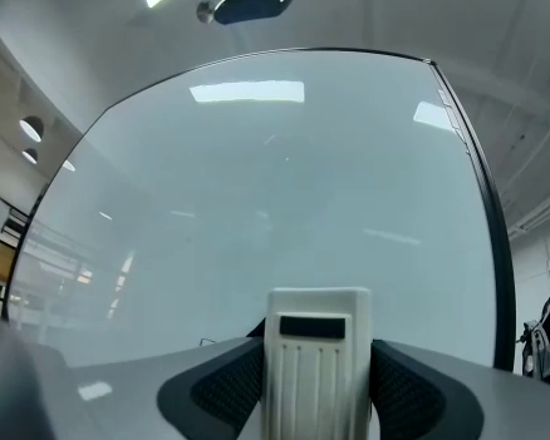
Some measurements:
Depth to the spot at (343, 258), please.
Approx. 14 cm.

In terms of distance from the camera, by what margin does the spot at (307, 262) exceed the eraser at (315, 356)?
Approx. 8 cm.

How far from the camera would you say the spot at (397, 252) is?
Approx. 13 cm.

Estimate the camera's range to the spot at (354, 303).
Approx. 7 cm.

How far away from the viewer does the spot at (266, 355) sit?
Approx. 8 cm.

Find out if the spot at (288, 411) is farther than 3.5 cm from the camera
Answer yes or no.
Yes.

